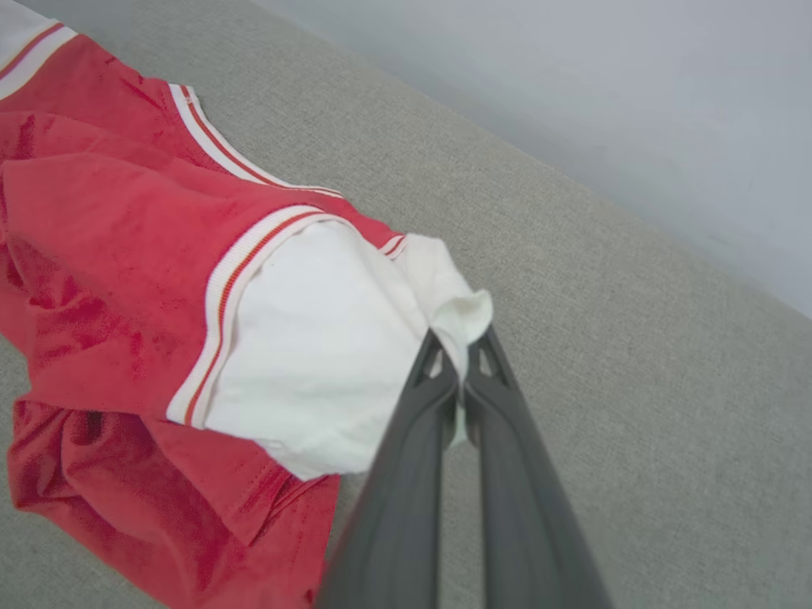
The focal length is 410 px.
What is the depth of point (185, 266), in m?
0.152
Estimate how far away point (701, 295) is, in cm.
30.8
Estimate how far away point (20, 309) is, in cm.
20.6
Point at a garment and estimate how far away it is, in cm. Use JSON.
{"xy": [105, 225], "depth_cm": 16.4}
